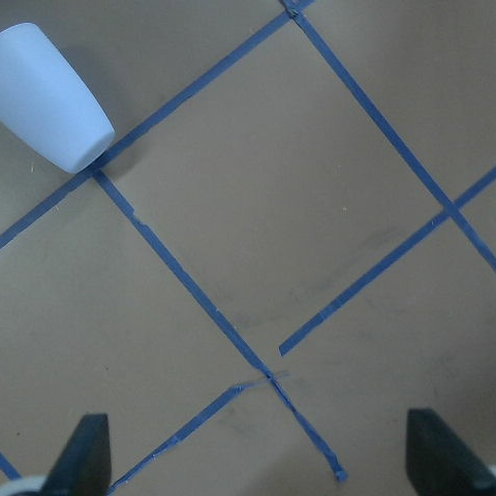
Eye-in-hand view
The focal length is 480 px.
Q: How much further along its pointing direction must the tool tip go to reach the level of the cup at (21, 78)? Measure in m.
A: 0.227 m.
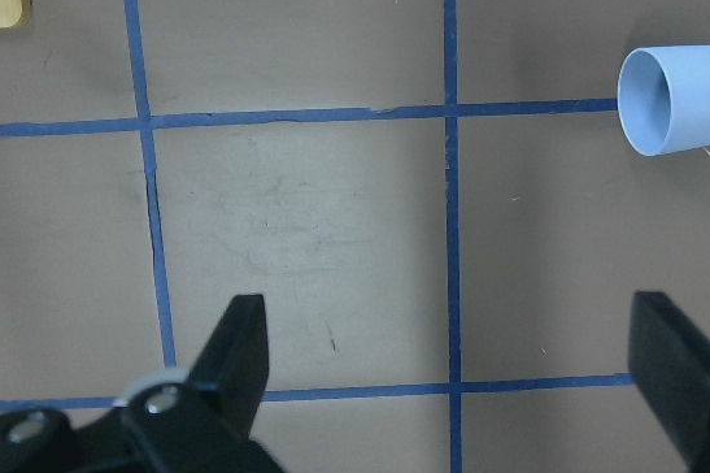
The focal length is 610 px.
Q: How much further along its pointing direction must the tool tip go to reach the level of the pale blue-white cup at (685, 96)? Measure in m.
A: 0.259 m.
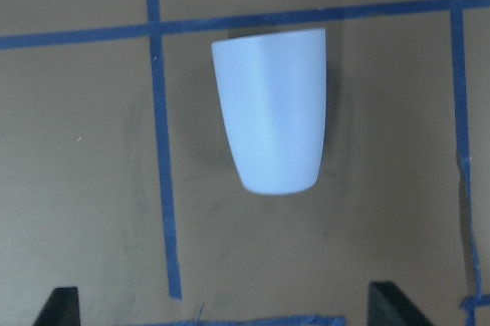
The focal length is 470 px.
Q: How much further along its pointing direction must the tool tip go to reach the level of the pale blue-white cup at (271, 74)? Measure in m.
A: 0.146 m.
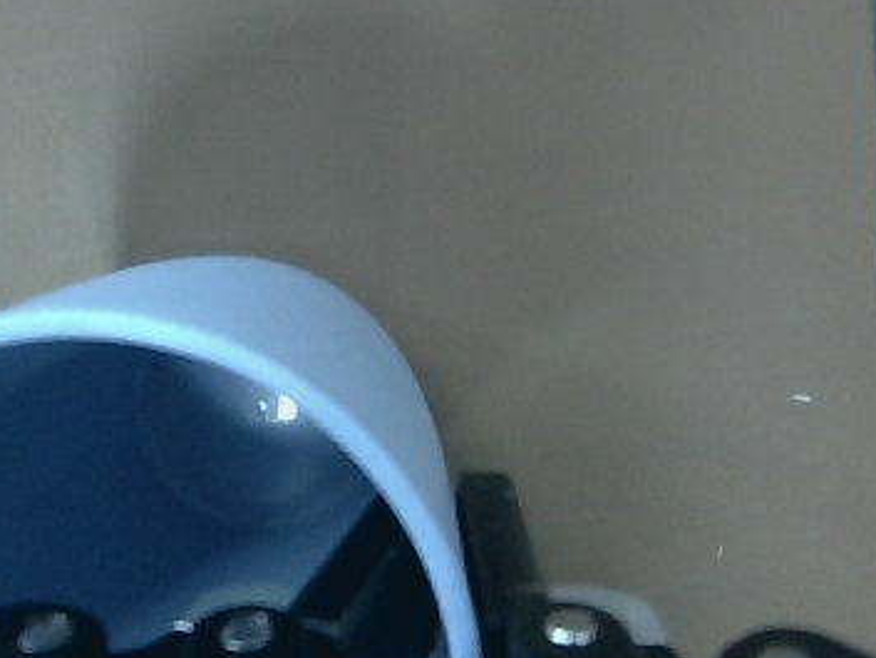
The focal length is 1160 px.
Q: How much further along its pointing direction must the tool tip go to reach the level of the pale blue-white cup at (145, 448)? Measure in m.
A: 0.061 m.
